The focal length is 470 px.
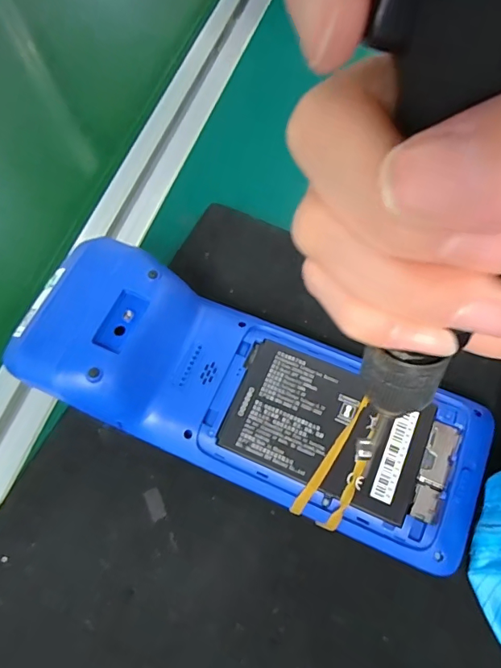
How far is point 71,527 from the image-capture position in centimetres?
22.7

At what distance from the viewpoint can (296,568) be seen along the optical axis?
0.701 ft

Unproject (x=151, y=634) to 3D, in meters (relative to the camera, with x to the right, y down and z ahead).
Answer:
(-0.045, 0.137, 0.210)

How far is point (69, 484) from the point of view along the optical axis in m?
0.235

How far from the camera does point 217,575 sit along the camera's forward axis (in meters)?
0.217

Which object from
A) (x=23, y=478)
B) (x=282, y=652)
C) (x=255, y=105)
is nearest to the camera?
(x=282, y=652)

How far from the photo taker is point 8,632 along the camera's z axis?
0.690ft

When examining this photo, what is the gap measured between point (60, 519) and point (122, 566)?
1.52 inches

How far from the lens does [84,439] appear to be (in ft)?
0.797

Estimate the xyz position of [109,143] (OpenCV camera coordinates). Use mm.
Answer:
(-279, -379, 932)

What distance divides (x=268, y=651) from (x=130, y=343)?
0.150 metres

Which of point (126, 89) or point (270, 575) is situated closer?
point (270, 575)

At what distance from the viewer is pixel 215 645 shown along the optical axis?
20.6 centimetres

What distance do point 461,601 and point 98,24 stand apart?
92.1 cm

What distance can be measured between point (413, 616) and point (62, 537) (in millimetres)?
167

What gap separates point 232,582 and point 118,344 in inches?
4.81

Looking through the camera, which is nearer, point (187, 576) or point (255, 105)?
point (187, 576)

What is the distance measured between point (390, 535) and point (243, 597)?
7.3 centimetres

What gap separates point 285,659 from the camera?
0.659 ft

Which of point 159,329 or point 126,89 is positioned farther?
point 126,89

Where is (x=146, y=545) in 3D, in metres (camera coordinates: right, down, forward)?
(-0.050, 0.102, 0.223)

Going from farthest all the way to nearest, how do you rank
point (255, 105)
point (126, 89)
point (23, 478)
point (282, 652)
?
1. point (126, 89)
2. point (255, 105)
3. point (23, 478)
4. point (282, 652)

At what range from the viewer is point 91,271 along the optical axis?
0.721 feet
